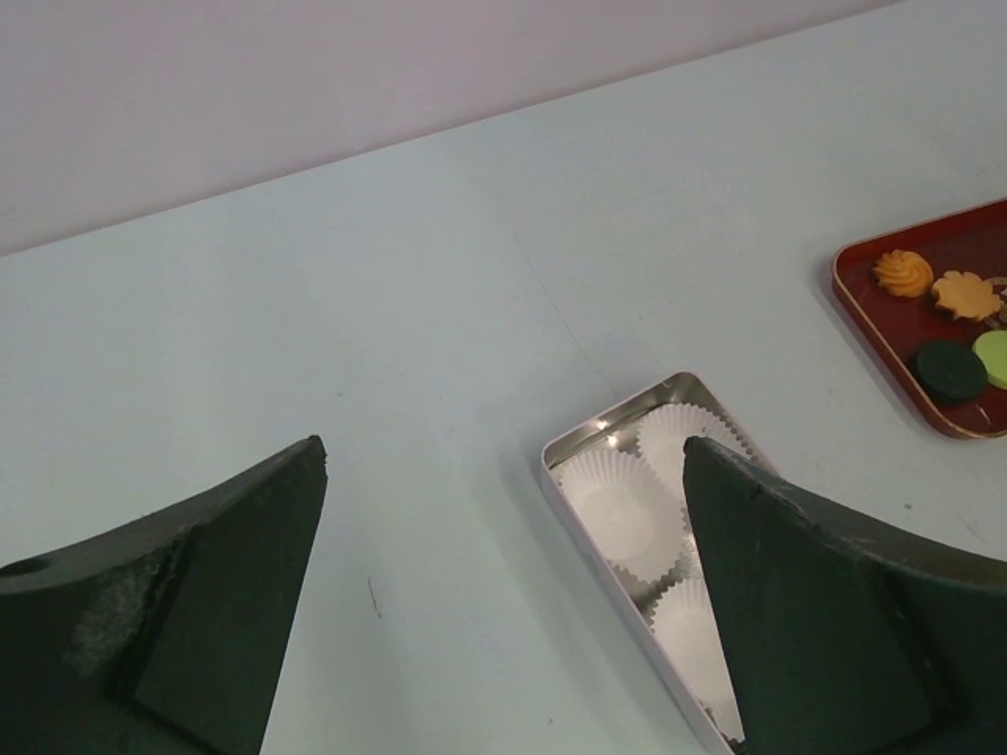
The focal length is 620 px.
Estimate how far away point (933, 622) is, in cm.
6.1
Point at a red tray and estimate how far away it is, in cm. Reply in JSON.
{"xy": [966, 239], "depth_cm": 47.6}
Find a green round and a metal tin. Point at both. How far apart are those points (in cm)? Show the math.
Green round: at (946, 368), depth ~ 41.1 cm
Metal tin: at (614, 428), depth ~ 38.6 cm
Difference in the image plane ~ 23.2 cm
Depth difference = 41.1 - 38.6 = 2.5 cm
Total distance = sqrt(difference in the image plane**2 + depth difference**2) = sqrt(23.2**2 + 2.5**2) = 23.3 cm
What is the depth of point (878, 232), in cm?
48.7
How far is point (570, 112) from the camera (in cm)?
57.1
